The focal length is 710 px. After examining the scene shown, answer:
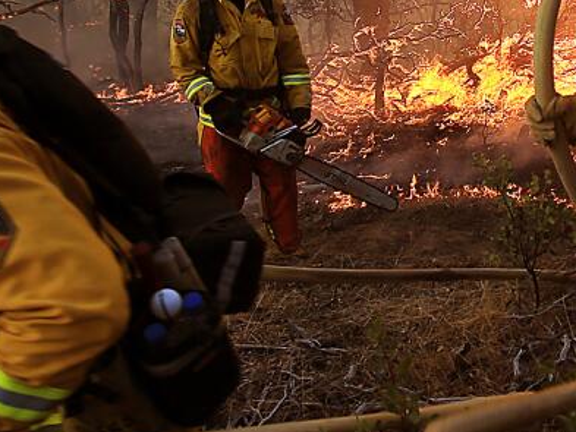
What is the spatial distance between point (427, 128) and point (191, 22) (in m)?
6.21

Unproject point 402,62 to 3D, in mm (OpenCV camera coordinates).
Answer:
(2393, -3174, 14309)

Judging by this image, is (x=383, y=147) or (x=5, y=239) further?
(x=383, y=147)

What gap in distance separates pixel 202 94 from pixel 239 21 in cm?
69

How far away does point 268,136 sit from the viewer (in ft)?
19.6

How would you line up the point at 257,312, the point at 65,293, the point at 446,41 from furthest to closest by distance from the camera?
the point at 446,41
the point at 257,312
the point at 65,293

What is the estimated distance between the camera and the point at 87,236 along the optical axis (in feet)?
6.09

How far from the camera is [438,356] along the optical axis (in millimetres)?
3989

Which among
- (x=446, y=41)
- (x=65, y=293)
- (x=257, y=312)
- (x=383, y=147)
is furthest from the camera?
(x=446, y=41)

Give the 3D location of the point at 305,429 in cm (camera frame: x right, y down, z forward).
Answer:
(8, 57, 207)

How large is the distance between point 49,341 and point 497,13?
12.6 metres

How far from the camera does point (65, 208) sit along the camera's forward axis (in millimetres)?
1862

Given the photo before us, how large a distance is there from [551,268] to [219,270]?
3.28m

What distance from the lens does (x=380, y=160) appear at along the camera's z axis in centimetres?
1136

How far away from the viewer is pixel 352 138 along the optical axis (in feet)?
39.4

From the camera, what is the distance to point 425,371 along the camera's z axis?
3942mm

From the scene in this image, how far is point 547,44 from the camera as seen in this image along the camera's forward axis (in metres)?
2.95

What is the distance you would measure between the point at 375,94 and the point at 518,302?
8.42 metres

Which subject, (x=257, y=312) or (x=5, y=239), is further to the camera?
(x=257, y=312)

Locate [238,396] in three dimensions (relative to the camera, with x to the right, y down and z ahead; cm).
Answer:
(-20, 94, 415)

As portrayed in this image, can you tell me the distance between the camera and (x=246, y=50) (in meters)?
6.11

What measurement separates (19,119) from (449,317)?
3.05 meters

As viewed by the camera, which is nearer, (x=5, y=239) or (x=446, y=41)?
(x=5, y=239)
